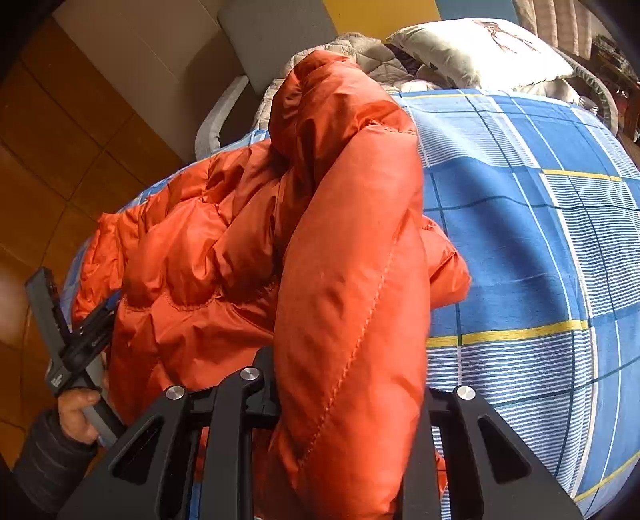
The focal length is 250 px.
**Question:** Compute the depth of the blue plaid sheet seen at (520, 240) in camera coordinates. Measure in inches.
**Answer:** 5.3 inches

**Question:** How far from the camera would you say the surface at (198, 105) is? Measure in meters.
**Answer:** 1.043 meters

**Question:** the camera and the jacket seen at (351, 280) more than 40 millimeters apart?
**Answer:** yes

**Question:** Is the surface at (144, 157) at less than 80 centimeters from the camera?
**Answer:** no

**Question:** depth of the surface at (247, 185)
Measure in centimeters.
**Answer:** 18.3 centimeters

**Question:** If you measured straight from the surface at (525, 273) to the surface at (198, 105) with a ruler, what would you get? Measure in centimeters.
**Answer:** 153.5 centimeters

